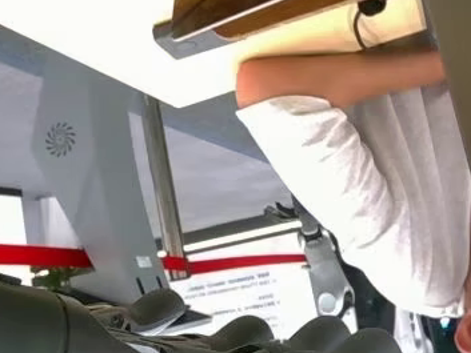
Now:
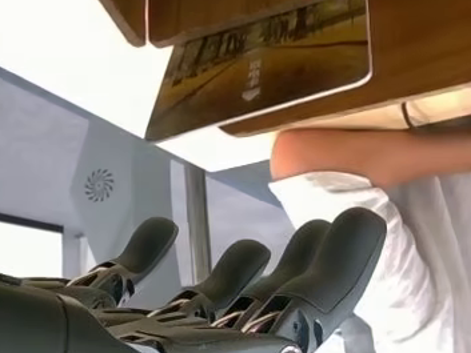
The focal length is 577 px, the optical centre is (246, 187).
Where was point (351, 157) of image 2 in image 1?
[311, 81]
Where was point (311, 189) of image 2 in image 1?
[276, 113]
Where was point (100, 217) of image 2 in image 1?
[64, 174]
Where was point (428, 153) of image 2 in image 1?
[380, 73]
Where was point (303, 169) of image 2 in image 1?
[267, 95]
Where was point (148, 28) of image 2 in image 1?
out of view
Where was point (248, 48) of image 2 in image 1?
out of view
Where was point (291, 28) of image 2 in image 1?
out of view
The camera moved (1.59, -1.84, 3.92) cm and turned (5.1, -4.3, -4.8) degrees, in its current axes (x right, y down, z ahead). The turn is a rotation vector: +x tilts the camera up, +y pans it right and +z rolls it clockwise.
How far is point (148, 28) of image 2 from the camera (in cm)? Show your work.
Match in image 1: out of view, so can't triangulate
Estimated depth ≈ 14.3 cm
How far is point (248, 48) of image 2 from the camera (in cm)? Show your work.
Match in image 1: out of view, so can't triangulate
Estimated depth ≈ 12.8 cm
